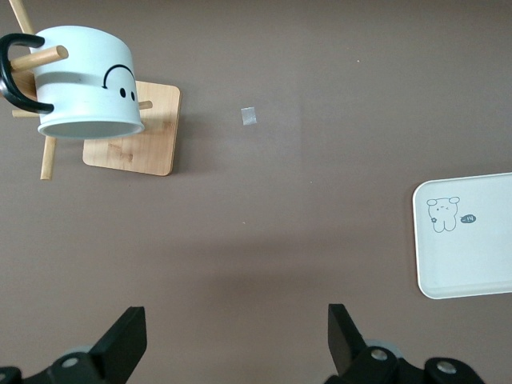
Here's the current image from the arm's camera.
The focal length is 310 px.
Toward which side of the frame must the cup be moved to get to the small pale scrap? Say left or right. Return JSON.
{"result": "right"}
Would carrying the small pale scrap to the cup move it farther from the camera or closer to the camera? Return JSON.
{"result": "closer"}
